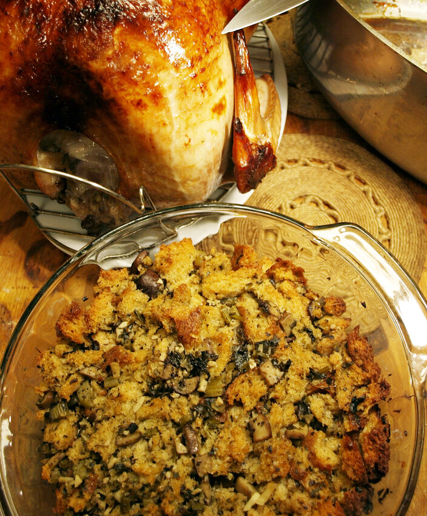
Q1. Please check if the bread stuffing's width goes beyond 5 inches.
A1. yes

